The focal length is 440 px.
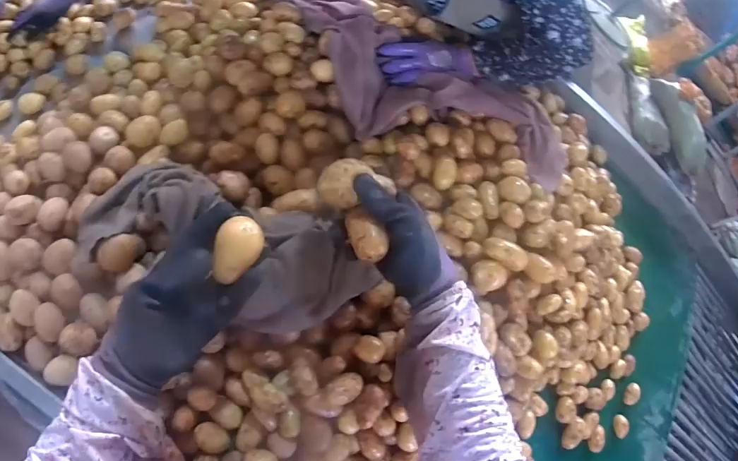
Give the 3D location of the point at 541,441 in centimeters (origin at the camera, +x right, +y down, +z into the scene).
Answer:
(31.1, 34.6, 64.3)

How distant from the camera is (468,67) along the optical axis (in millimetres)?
684

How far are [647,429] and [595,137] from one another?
2.053 feet

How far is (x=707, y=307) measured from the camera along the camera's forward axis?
2.881ft

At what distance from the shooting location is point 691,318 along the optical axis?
845 millimetres

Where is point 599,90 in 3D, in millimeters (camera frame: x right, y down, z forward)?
(1416, -899, 2299)

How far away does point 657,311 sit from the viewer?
82.4cm

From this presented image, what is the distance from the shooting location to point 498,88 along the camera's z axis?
67.2cm

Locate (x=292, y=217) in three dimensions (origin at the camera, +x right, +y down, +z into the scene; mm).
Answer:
(-93, -17, 523)

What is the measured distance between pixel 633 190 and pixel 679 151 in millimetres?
1732

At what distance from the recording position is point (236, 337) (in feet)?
1.654

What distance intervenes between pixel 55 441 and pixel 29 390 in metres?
0.225

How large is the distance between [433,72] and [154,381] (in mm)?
605

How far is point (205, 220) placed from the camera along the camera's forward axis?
0.339 m

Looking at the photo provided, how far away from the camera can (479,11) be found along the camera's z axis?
1.996 ft

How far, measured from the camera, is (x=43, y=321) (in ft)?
1.318
